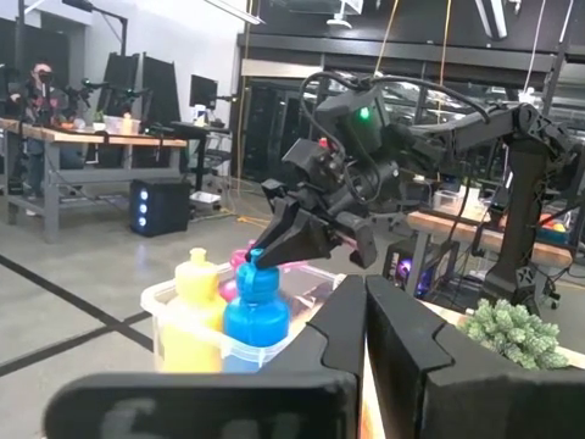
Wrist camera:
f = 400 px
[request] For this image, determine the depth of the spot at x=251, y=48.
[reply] 208.5 inches
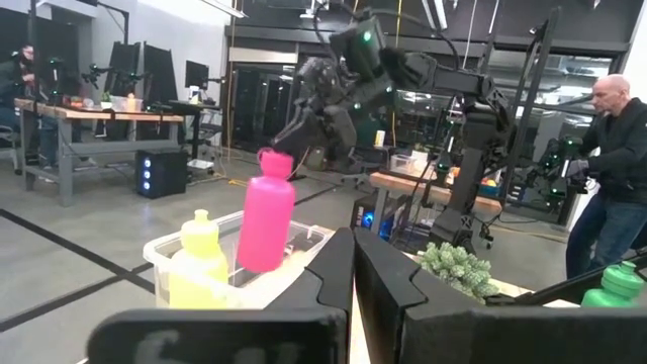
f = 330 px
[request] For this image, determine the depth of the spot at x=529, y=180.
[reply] 115.9 inches
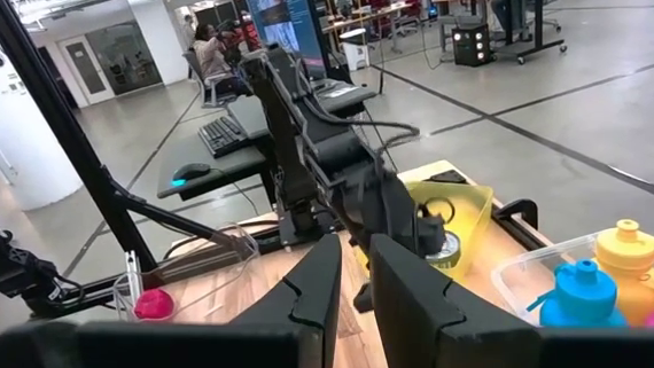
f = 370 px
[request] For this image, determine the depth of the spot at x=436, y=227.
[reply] 18.3 inches
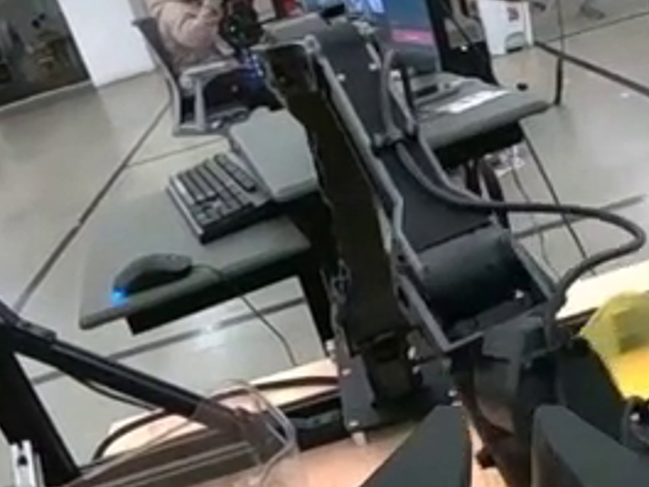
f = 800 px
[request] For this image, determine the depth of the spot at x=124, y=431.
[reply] 38.6 inches
